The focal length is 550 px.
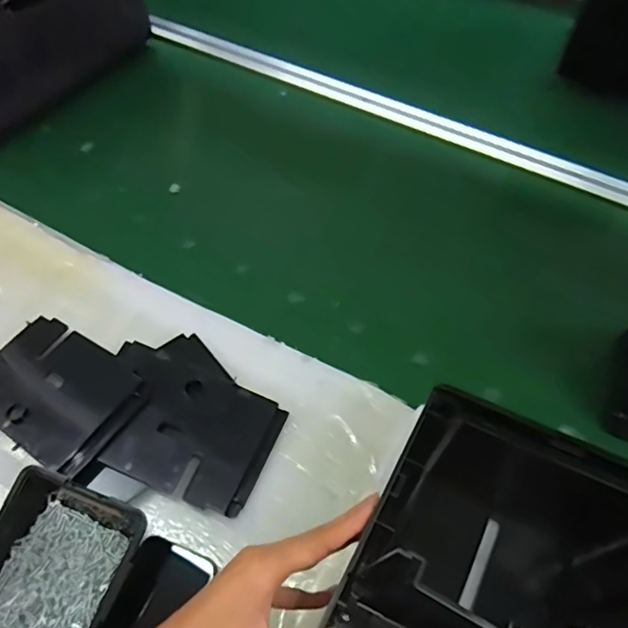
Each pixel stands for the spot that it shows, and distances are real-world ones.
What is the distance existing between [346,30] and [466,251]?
76.9cm

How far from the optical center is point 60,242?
67.7 cm

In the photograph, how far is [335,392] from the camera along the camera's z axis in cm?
56.0

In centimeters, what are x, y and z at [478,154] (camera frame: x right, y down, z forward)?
(24.4, -23.1, 89.1)

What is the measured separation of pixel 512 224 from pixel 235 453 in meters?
0.53

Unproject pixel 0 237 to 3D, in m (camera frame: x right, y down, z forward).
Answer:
(-0.395, -0.093, 0.679)

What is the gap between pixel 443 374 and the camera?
0.60 metres

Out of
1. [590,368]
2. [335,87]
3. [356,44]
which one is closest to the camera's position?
[590,368]

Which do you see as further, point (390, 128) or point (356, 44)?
point (356, 44)

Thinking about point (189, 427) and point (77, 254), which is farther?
point (77, 254)

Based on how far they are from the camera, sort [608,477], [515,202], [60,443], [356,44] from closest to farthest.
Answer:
[608,477] < [60,443] < [515,202] < [356,44]

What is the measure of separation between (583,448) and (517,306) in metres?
0.37

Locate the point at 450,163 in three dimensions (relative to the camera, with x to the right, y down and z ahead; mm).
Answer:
(202, -219, 888)

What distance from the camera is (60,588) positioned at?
0.42 meters

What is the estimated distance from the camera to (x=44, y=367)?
54.9 cm

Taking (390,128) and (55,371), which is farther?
(390,128)

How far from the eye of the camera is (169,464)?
491 mm

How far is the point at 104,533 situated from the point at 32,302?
0.29 m

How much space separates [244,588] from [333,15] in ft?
4.26

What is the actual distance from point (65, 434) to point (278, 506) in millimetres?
214

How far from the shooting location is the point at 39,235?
0.68 metres

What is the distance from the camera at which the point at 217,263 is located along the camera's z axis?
684mm

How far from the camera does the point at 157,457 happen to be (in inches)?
19.44
